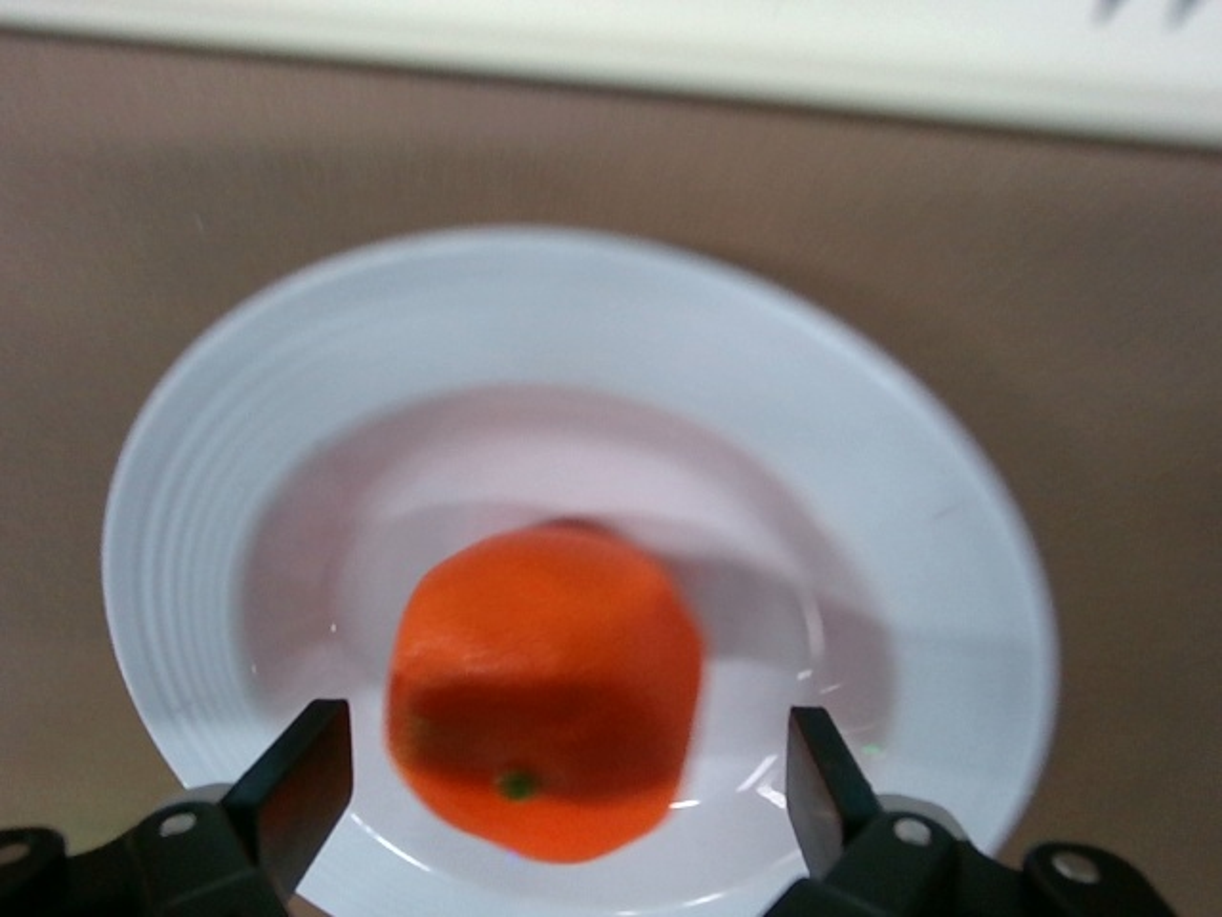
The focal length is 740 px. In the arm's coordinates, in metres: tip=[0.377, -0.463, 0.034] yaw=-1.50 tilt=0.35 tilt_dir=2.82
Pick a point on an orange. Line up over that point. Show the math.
Orange: pixel (541, 692)
Where the gripper would land: (570, 746)
Gap right in the image ≈ -0.001 m
Gap up in the image ≈ 0.028 m
Image right, in the arm's axes = (cos(yaw), sin(yaw)) = (cos(-1.50), sin(-1.50)) = (0.071, -0.997)
Image up, in the arm's axes = (-sin(yaw), cos(yaw)) = (0.997, 0.071)
Move = gap right * image right + gap up * image up = -0.001 * (0.071, -0.997) + 0.028 * (0.997, 0.071) = (0.028, 0.003) m
Goal = tip + move = (0.377, -0.463) + (0.028, 0.003) = (0.405, -0.460) m
Length of the move = sqrt(0.028^2 + 0.003^2) = 0.028 m
Lined up before moving (within 0.02 m)? 0.028 >= 0.02, so no
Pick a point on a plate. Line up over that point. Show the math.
Plate: pixel (422, 396)
Where the gripper would land: (570, 746)
Gap right in the image ≈ -0.030 m
Gap up in the image ≈ 0.076 m
Image right, in the arm's axes = (cos(yaw), sin(yaw)) = (cos(-1.50), sin(-1.50)) = (0.071, -0.997)
Image up, in the arm's axes = (-sin(yaw), cos(yaw)) = (0.997, 0.071)
Move = gap right * image right + gap up * image up = -0.030 * (0.071, -0.997) + 0.076 * (0.997, 0.071) = (0.074, 0.035) m
Goal = tip + move = (0.377, -0.463) + (0.074, 0.035) = (0.451, -0.428) m
Length of the move = sqrt(0.074^2 + 0.035^2) = 0.082 m
Lined up before moving (within 0.02 m)? 0.082 >= 0.02, so no
